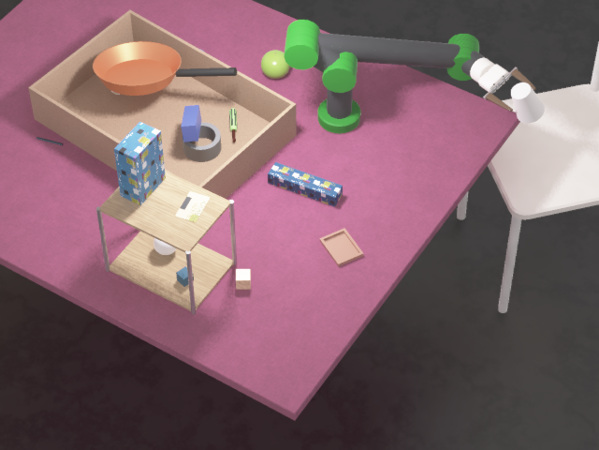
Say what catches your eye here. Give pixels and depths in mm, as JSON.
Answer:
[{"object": "block", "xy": [242, 278], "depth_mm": 3851}]

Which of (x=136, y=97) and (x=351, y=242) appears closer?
(x=351, y=242)

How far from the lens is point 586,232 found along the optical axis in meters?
4.83

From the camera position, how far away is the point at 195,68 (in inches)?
164.11

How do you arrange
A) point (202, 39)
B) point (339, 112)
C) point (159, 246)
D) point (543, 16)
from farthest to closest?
point (543, 16), point (202, 39), point (339, 112), point (159, 246)

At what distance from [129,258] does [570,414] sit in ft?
4.46

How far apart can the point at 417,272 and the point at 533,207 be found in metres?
0.56

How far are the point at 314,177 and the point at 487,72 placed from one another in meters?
0.58

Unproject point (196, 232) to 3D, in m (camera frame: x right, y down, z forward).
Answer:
(-0.245, 0.019, 3.691)

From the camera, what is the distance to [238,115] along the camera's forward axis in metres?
4.27

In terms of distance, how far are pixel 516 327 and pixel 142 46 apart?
1.37 m

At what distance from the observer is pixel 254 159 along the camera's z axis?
4095mm

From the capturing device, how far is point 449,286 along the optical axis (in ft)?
15.41

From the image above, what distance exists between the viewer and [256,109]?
425.2 centimetres

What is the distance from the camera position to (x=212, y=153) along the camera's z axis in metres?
4.14

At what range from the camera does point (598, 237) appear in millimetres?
4821

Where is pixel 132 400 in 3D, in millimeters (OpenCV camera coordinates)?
(-476, 500, 4431)

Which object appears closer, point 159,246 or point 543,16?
point 159,246
